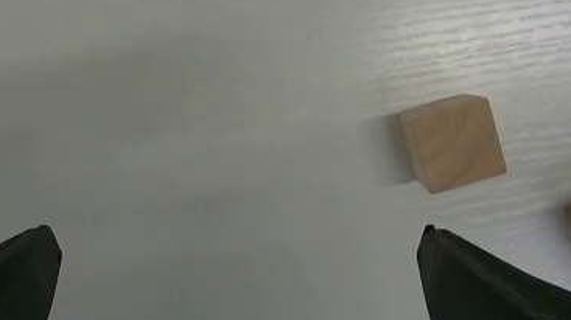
Measuring the gap starting at the small tan cube near (451, 137) and ending at the gripper, which direction would the ruler point, from the camera's view, left or right?
left
Would the small tan cube near (451, 137) be on the left or right hand side of a person facing the camera head-on?
left
